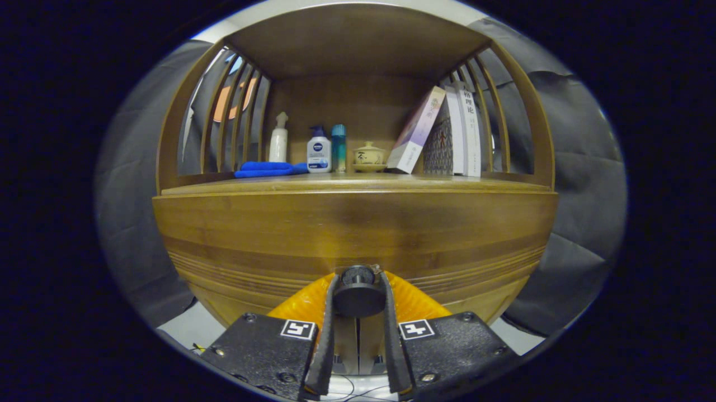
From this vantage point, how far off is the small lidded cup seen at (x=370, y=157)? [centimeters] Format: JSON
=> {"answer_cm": 44.0}
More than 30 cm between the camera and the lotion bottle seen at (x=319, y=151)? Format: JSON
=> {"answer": true}
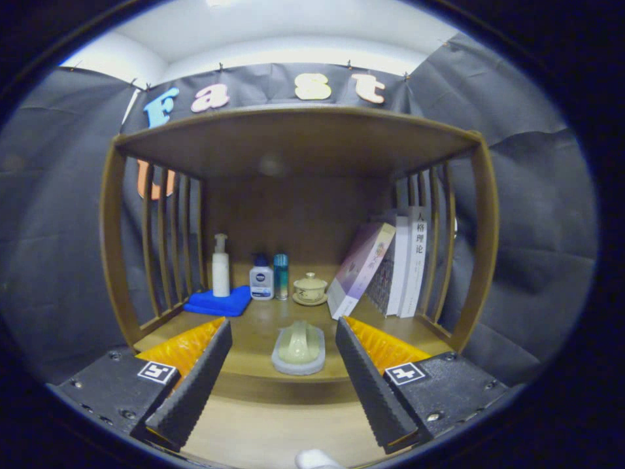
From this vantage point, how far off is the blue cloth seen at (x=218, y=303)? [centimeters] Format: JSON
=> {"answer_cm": 40.0}
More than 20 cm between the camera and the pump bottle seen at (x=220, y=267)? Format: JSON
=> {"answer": true}
